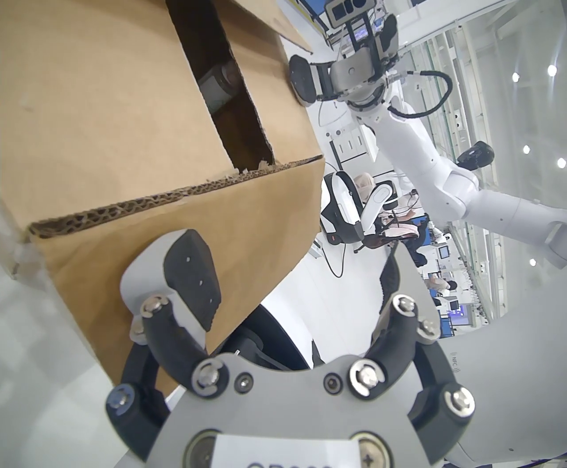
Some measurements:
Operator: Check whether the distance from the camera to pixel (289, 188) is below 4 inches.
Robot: Nope.
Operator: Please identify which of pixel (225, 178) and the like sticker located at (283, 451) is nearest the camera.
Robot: The like sticker located at (283, 451).
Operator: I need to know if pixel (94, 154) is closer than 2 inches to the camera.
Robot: Nope.
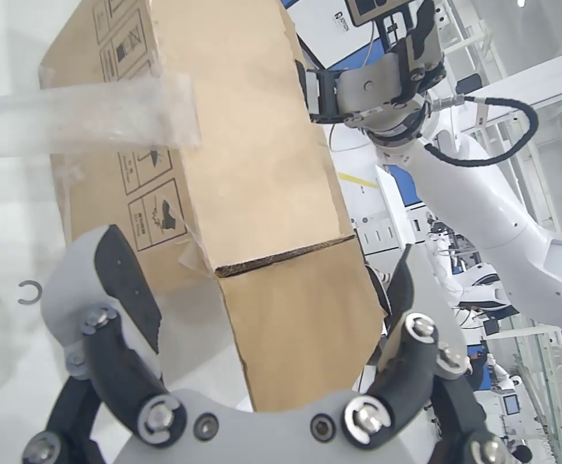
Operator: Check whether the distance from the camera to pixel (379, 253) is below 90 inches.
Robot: Nope.
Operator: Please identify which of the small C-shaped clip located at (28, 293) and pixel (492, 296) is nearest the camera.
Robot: The small C-shaped clip located at (28, 293).
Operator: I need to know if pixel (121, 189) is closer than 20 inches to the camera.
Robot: Yep.
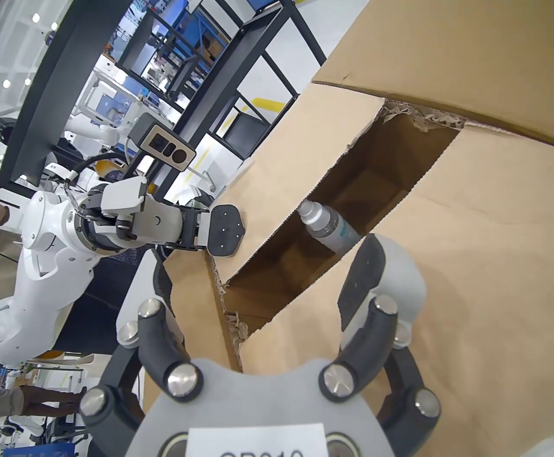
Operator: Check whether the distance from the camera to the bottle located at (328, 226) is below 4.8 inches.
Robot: Nope.
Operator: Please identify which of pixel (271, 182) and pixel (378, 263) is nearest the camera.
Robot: Pixel (378, 263).
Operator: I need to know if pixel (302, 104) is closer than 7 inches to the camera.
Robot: Nope.
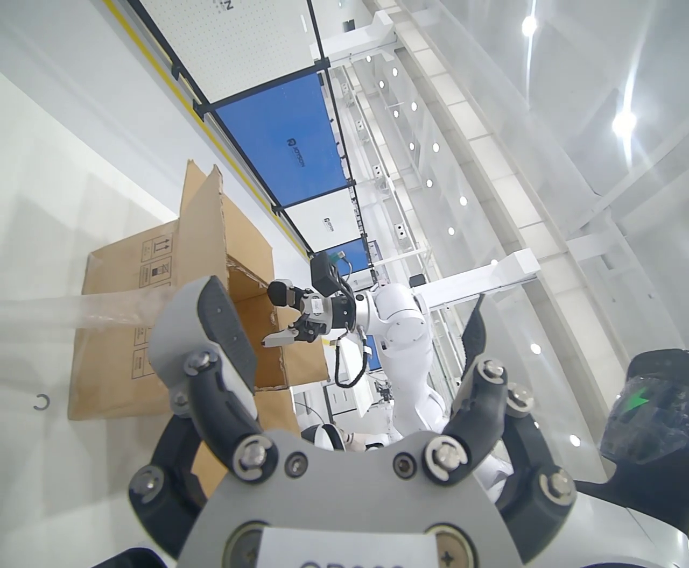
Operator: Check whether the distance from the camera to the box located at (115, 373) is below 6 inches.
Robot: Nope.
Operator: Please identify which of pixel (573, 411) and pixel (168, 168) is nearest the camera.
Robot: Pixel (168, 168).
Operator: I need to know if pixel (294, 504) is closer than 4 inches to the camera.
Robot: Yep.
